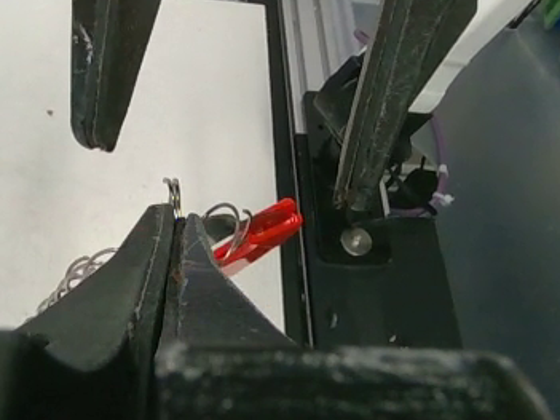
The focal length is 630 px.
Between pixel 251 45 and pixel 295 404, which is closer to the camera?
pixel 295 404

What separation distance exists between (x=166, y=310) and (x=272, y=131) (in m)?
0.584

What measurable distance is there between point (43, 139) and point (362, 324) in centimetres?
34.7

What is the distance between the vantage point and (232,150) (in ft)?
2.099

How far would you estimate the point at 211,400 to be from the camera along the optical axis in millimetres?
33

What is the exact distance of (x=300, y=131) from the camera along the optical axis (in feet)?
2.209

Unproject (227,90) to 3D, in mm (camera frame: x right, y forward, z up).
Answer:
(-58, 677, 131)

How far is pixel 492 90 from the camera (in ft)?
2.529

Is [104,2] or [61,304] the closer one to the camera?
[61,304]

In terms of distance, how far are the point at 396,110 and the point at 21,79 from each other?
572 mm

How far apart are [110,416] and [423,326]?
22.44 inches

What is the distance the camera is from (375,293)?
60.3 cm

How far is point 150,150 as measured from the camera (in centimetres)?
61.5

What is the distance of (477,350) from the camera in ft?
1.976

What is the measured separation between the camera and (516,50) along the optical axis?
816mm

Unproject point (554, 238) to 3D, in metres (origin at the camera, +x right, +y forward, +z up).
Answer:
(0.277, 0.685, -0.027)

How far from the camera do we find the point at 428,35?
133mm

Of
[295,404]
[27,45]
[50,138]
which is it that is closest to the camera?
[295,404]

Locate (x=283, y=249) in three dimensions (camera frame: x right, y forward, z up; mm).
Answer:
(1, 605, -37)

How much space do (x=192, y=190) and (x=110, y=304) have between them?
1.714 feet

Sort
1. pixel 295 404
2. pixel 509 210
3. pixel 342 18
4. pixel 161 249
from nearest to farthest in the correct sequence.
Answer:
pixel 295 404 → pixel 161 249 → pixel 509 210 → pixel 342 18
